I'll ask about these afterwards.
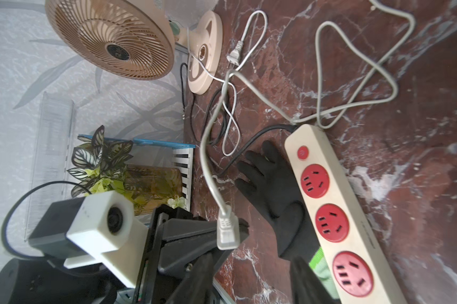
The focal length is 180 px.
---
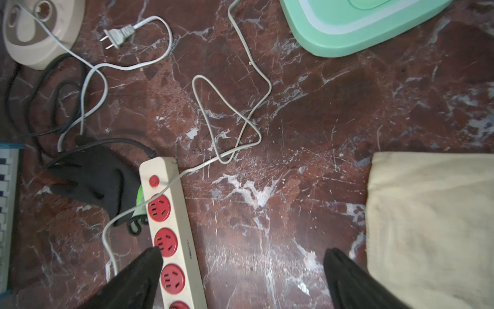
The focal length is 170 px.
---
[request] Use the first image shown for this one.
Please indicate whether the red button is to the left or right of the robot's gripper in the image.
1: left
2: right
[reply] 2
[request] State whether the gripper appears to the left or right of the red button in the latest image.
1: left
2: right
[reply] 2
